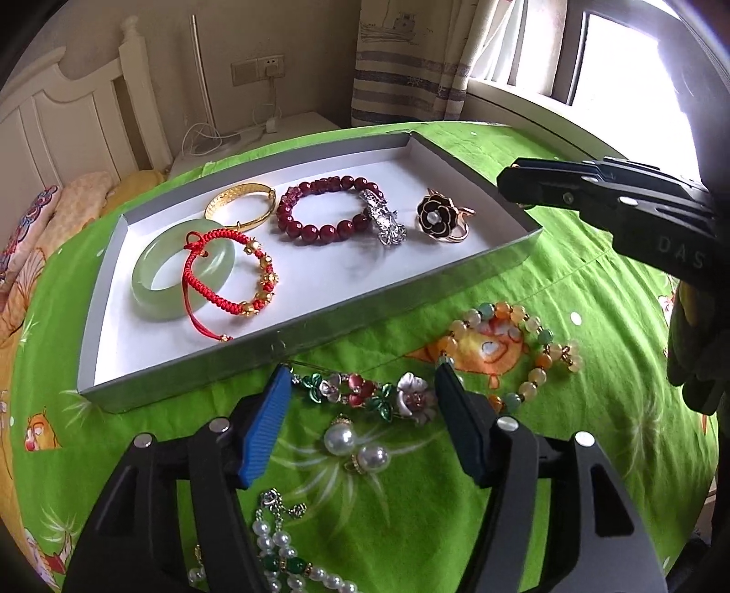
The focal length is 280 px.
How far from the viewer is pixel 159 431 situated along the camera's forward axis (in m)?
0.10

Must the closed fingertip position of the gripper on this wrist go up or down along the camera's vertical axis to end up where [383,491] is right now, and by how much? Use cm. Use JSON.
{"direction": "down", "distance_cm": 4.5}

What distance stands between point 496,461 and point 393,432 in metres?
0.06

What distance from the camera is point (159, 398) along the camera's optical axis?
0.11m

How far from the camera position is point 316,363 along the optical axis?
0.436ft

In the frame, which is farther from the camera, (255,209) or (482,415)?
(255,209)

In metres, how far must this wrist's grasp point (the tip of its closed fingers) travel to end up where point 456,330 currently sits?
0.05

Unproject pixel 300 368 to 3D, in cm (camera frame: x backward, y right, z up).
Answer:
(-13.1, -3.1, -3.3)

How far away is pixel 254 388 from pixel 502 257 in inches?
6.05

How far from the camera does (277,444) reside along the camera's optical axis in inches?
4.25

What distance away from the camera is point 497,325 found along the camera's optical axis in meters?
0.15

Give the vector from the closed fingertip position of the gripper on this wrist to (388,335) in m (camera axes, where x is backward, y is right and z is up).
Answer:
(-0.012, 0.013, 0.017)

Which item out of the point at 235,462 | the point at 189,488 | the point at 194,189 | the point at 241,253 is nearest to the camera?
the point at 235,462

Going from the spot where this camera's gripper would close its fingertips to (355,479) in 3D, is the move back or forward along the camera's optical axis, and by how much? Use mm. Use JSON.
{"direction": "back", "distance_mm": 30}

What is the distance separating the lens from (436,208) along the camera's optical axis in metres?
0.17

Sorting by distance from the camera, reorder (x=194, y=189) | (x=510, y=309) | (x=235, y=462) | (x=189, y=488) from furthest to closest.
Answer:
(x=194, y=189) > (x=510, y=309) > (x=189, y=488) > (x=235, y=462)

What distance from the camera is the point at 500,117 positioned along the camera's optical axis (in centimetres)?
43.2

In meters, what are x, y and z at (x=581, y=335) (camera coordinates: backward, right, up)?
(-0.141, 0.142, -0.023)

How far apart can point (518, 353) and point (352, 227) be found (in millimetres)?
127

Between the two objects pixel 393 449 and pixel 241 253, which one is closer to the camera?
pixel 393 449

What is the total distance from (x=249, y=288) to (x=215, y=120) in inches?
35.46

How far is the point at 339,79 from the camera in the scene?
77.2 centimetres

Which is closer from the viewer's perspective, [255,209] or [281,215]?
[281,215]

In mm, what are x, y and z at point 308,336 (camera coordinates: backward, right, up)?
(-124, -25, -16)

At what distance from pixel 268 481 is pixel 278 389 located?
44 millimetres

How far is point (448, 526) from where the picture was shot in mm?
86

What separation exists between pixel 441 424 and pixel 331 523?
6.6 centimetres
